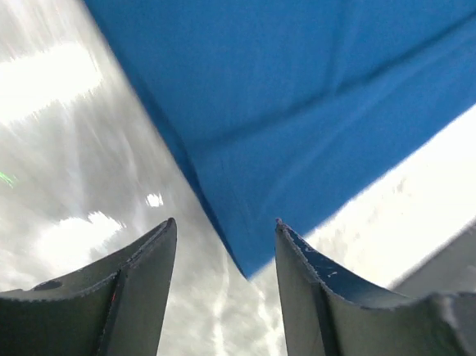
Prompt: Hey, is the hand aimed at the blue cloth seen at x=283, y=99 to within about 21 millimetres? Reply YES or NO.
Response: NO.

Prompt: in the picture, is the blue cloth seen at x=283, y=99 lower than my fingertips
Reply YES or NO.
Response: NO.

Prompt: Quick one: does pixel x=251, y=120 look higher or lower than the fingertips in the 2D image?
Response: Higher.

